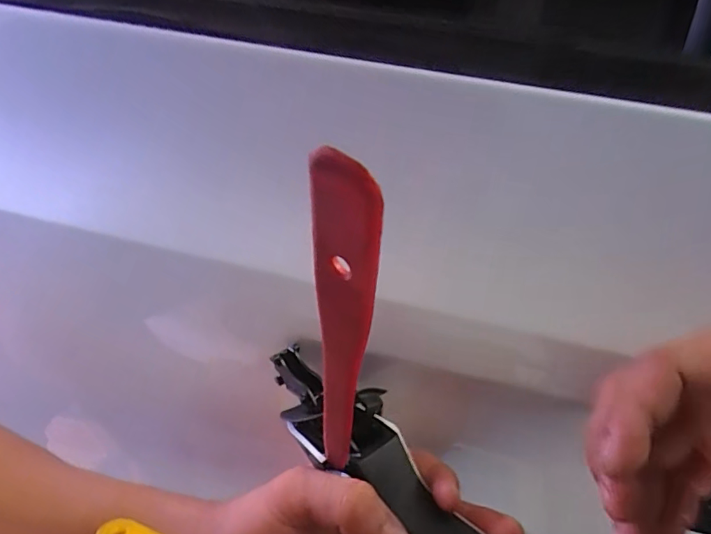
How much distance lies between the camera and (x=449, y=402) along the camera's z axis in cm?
28.3

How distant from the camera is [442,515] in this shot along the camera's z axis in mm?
239

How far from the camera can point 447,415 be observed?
290 mm

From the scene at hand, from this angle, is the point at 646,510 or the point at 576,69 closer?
the point at 646,510

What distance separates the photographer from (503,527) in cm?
23.0

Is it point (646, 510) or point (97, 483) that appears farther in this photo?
point (97, 483)

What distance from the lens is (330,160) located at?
0.352ft

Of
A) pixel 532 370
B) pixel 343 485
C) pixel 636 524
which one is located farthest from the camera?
pixel 532 370

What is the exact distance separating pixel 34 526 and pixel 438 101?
30.8 centimetres

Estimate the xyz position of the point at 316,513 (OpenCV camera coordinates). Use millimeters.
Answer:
(-17, 111, 224)

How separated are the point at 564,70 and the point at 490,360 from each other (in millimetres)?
174

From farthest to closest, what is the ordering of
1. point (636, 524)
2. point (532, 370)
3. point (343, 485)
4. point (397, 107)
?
point (397, 107), point (532, 370), point (343, 485), point (636, 524)

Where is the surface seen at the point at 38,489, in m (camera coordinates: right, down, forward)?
(-0.171, 0.120, 0.270)

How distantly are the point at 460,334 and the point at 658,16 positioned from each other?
207 millimetres

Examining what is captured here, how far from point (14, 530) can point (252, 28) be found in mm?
297

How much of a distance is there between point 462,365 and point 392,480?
0.224 ft

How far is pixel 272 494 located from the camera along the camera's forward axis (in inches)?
9.34

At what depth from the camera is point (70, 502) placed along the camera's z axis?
268 mm

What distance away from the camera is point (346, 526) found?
220mm

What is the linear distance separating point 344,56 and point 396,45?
3.0 cm

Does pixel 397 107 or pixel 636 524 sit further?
pixel 397 107

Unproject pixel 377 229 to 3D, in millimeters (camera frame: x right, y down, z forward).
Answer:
(5, -8, 113)

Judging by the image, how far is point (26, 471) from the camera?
0.907 feet
